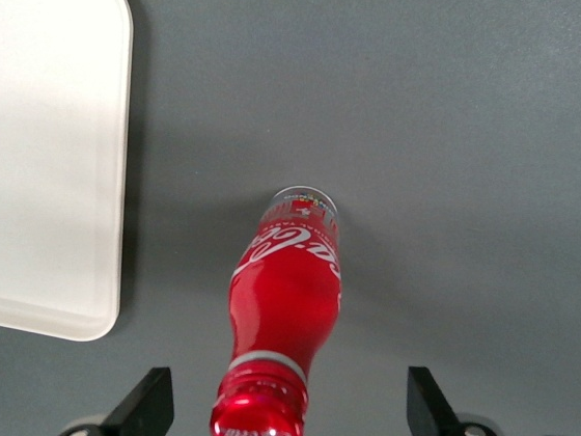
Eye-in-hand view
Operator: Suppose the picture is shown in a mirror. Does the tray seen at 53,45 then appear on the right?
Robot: yes
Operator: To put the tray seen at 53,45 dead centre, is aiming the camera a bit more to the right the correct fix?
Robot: no
